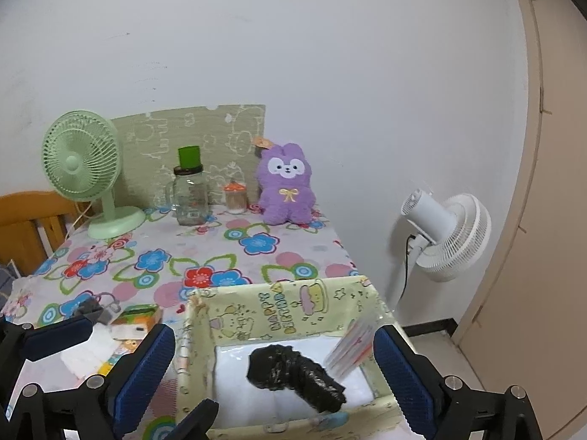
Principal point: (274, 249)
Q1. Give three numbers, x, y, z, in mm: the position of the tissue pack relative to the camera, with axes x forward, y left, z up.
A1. (275, 171, -85)

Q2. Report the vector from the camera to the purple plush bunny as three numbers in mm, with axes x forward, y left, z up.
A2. (596, -31, 163)

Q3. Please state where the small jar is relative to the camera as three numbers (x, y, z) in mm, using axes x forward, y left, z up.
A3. (645, 94, 144)

